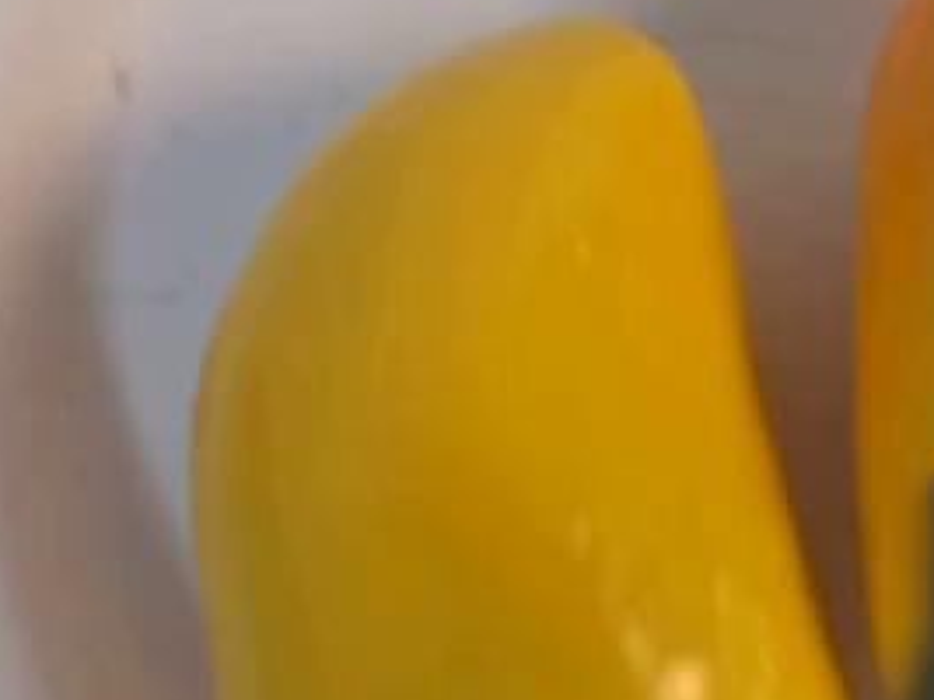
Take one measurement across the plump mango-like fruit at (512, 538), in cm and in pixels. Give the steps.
Real span ≈ 5.8 cm
Opposite edges: (207, 600), (779, 485)
Span in the image = √((779 − 207)² + (600 − 485)²) = 583 px
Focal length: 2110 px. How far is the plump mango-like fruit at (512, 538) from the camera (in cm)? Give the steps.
Depth = focal length × real span / span in the image = 2110 × 5.8 / 583 = 21.0 cm
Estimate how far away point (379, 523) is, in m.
0.201
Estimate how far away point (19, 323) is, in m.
0.252
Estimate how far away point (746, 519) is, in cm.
21.0
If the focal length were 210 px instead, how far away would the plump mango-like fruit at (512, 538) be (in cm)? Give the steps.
Depth = focal length × real span / span in the image = 210 × 5.8 / 583 = 2.1 cm
